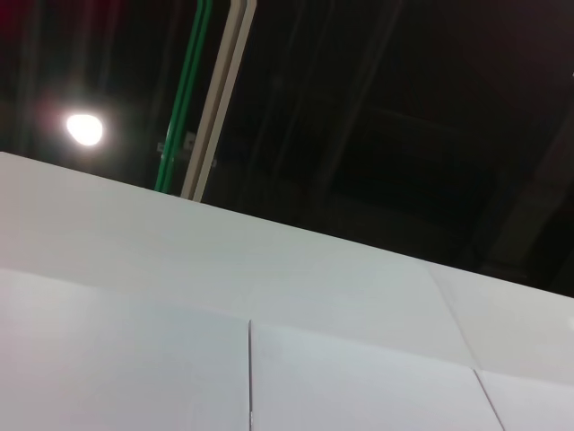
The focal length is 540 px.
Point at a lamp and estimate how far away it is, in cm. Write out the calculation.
Pixel: (85, 128)
Endpoints: (65, 129), (104, 129)
Span in the image = 104 - 65 = 39 px
Actual span ~ 15.7 cm
Distance from the camera = focal length * actual span / span in the image = 540 * 15.7 / 39 = 217.4 cm
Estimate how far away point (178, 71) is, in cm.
221.3
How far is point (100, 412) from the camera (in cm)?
60.4
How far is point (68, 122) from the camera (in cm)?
229.9
